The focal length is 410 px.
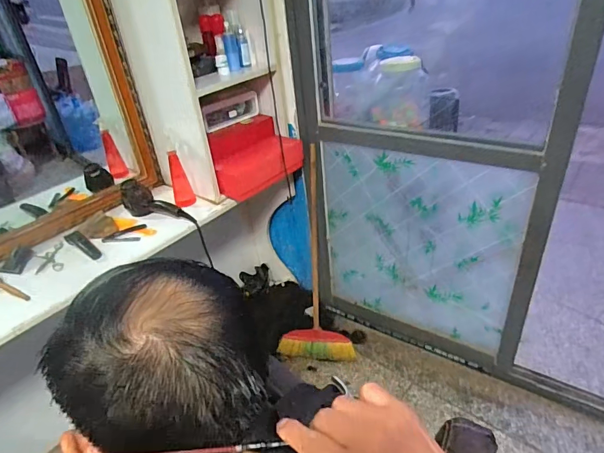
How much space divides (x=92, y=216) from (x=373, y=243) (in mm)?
1003

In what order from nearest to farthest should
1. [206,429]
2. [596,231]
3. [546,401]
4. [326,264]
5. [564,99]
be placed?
[206,429]
[564,99]
[546,401]
[326,264]
[596,231]

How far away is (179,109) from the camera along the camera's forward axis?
126.7cm

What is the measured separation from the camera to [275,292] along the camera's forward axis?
1.977m

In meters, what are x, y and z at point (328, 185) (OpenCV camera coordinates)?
(0.103, -0.157, 1.587)

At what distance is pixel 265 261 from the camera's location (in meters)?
2.000

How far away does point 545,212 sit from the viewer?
120.2 centimetres

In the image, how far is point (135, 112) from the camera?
1385mm

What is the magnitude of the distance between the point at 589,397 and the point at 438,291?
62.9 centimetres

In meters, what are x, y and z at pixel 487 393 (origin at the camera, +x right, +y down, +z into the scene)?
(0.677, 0.612, 1.509)

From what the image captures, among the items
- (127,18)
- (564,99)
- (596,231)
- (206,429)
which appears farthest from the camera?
(596,231)

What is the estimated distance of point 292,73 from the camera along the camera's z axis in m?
1.417

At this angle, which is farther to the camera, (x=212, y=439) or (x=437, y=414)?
(x=437, y=414)

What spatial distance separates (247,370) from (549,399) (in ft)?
5.115

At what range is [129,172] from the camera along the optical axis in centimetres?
166.0

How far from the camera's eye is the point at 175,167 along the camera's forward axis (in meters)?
1.323

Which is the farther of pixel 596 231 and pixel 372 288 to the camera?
pixel 596 231

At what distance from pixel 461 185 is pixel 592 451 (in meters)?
0.953

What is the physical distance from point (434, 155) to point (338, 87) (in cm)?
77.4

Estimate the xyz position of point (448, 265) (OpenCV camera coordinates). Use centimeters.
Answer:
(52.0, 13.8, 147.0)

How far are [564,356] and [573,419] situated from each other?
0.932 ft

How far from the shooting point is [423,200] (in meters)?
1.392
